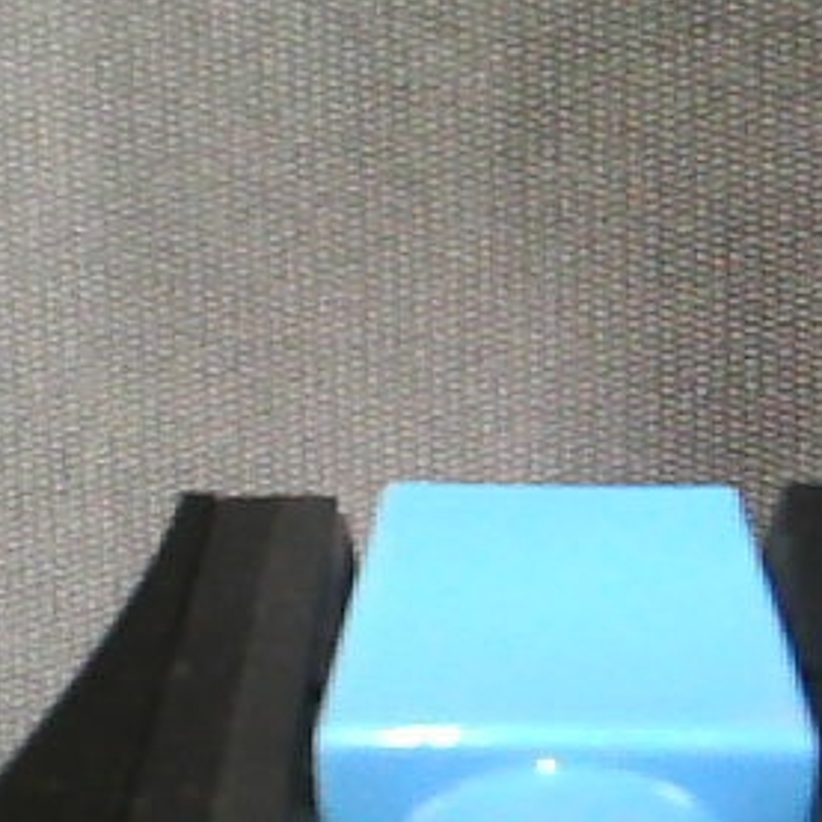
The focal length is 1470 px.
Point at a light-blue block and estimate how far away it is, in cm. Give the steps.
Pixel: (571, 743)
Edges: (319, 724), (808, 724)
Apparent size = 808 − 319 = 489 px
Physical size ≈ 2.7 cm
Distance = focal length × physical size / apparent size = 1470 × 2.7 / 489 = 8.1 cm
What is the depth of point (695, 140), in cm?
20.5
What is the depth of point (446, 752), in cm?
8.1
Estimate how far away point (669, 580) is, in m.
0.097
